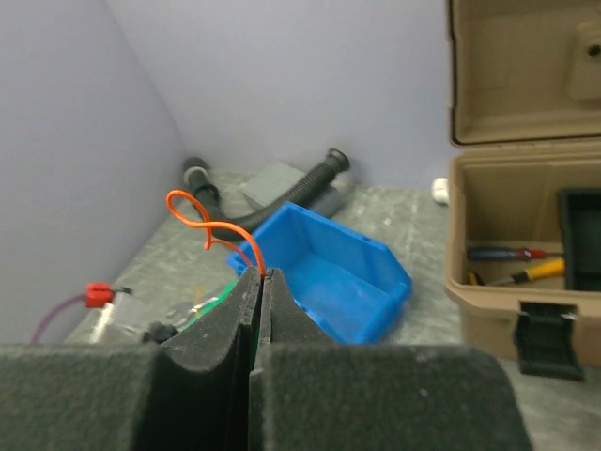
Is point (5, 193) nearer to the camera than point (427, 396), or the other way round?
point (427, 396)

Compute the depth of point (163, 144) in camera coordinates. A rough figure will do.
97 cm

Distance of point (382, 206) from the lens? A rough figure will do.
79 cm

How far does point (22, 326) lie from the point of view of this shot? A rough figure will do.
73 cm

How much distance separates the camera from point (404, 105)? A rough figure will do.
69 cm

